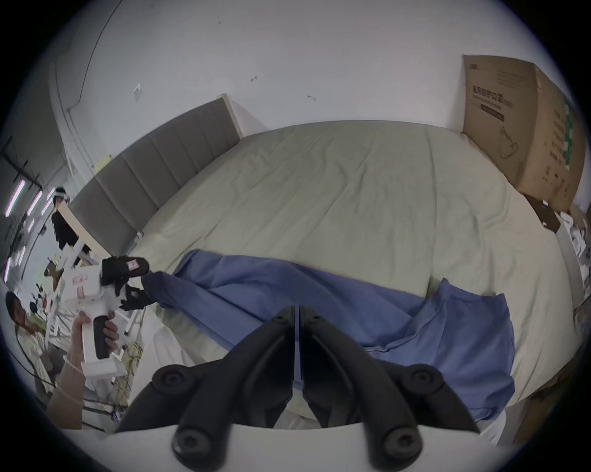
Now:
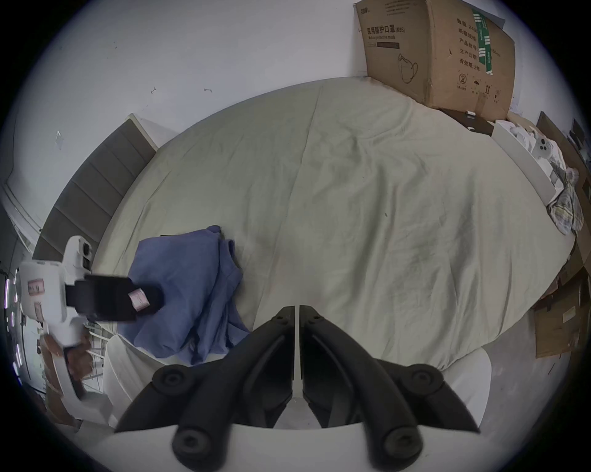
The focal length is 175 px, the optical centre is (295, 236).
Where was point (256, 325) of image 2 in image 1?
hidden
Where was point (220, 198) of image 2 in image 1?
[355, 233]
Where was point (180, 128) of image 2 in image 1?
[272, 125]
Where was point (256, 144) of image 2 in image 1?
[384, 184]
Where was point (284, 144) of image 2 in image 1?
[415, 197]
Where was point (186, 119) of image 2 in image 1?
[281, 118]
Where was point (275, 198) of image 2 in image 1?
[417, 258]
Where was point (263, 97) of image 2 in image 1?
[368, 124]
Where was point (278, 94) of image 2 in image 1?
[386, 128]
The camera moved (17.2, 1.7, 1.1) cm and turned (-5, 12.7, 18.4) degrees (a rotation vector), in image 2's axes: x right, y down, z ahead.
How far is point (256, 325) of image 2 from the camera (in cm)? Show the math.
In image 1: hidden, so can't triangulate
Depth ≈ 17.6 cm
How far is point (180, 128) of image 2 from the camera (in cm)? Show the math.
In image 1: (272, 125)
Lens distortion: too large to triangulate
Depth ≈ 87.2 cm
